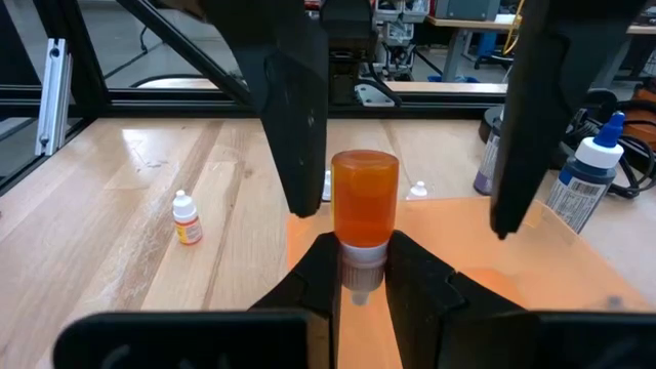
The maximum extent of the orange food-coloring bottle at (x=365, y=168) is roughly 1 inch.
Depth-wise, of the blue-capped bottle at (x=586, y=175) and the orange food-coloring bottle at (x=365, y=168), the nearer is the orange food-coloring bottle.
